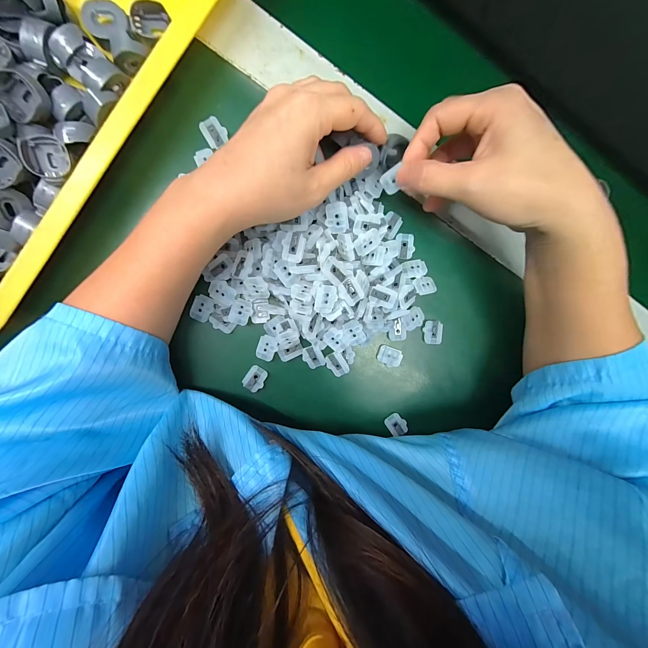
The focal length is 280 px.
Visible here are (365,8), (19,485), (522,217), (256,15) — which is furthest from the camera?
(365,8)

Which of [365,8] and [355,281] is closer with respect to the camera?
[355,281]

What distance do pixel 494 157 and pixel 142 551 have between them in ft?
0.93

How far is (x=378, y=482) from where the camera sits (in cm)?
18.1

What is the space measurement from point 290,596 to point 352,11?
1.509 feet

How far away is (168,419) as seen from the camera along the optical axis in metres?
0.20

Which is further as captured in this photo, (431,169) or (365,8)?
(365,8)

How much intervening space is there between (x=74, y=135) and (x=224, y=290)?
0.15m

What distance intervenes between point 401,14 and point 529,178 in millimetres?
235

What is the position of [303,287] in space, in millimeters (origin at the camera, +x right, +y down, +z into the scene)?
(-16, -28, 219)

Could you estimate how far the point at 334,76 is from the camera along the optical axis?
237 millimetres

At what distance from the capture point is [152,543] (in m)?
0.14

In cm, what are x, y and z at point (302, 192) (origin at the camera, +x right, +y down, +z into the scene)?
(-1.4, -8.5, 18.3)

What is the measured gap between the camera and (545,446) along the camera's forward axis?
211mm

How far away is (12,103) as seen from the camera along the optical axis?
0.19 m

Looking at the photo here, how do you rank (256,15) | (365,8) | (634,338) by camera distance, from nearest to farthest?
1. (634,338)
2. (256,15)
3. (365,8)

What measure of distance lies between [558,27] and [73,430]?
1307 mm

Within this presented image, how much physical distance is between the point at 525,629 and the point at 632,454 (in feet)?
0.51

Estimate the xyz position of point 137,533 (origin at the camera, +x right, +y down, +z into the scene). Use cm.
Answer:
(-9.1, 10.3, 13.9)

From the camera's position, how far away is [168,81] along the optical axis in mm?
217

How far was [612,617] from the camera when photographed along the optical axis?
0.448 feet

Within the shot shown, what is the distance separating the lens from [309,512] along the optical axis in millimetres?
174

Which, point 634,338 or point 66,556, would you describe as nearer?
point 66,556
